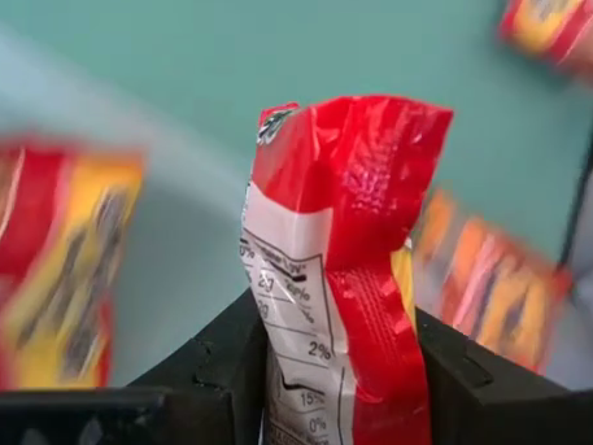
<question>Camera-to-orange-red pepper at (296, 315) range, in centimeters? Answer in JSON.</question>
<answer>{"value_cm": null}</answer>
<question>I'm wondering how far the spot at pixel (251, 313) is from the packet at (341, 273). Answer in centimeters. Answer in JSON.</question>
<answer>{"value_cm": 3}</answer>
